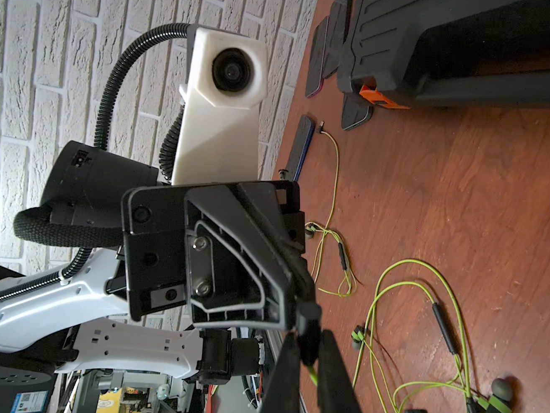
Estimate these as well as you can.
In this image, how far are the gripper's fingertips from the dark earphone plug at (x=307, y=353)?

0.7 cm

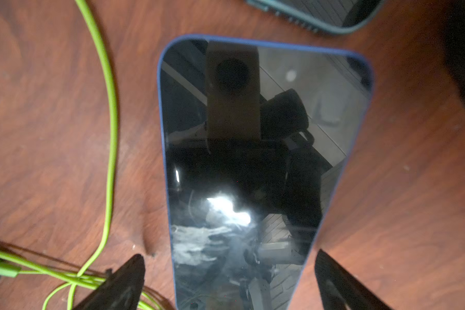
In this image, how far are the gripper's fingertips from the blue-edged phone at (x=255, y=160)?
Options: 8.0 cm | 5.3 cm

5.3 cm

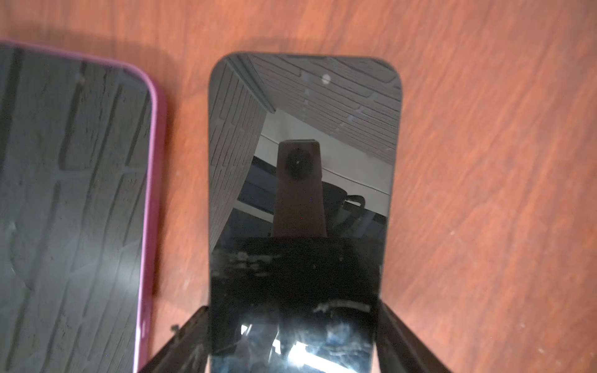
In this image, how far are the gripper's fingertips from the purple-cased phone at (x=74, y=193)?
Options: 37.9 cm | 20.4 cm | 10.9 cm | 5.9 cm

10.9 cm

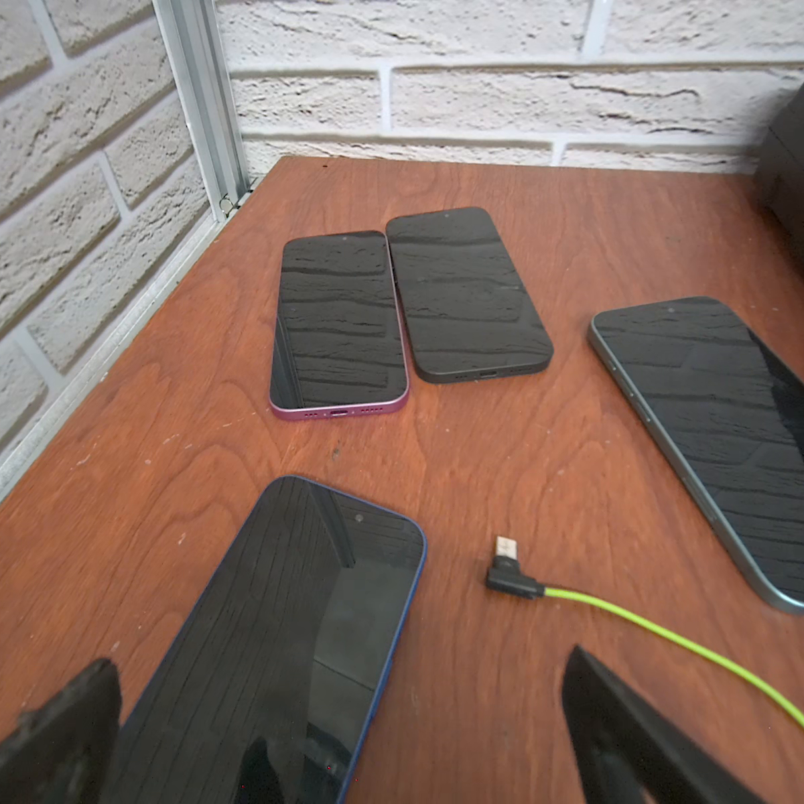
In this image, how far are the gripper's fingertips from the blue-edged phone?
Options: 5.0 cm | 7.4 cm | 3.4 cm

7.4 cm

